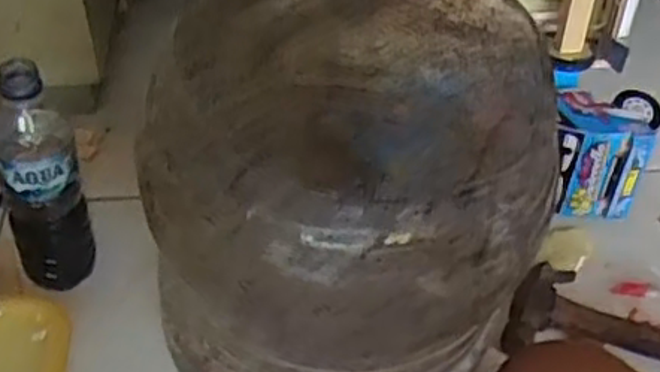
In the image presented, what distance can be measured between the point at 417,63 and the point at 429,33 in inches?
1.50

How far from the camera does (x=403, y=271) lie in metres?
0.41

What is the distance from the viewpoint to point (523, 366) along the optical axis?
0.57 meters

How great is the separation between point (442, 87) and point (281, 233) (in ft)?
0.83

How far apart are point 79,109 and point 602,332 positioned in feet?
1.88

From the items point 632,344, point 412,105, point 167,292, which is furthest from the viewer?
point 632,344

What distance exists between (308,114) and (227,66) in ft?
0.38

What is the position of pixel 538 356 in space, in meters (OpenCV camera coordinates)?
(0.140, 0.115, 0.583)

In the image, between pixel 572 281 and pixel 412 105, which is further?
pixel 572 281

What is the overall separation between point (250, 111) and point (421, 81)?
4.99 inches

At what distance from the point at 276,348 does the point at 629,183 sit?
0.45 meters

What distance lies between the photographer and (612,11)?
31.11 inches

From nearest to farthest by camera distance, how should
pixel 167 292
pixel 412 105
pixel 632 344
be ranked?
pixel 167 292 → pixel 412 105 → pixel 632 344

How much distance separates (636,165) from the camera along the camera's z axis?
780 millimetres

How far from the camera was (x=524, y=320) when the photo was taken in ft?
2.36

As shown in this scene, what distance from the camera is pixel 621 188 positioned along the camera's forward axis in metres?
0.80

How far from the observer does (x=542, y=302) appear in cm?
73.6

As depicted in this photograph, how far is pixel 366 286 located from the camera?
41.3 cm

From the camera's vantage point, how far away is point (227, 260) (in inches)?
16.85

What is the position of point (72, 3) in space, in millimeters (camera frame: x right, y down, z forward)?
(-252, -178, 837)

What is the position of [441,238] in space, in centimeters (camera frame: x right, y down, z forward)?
(5.2, 2.5, 40.5)
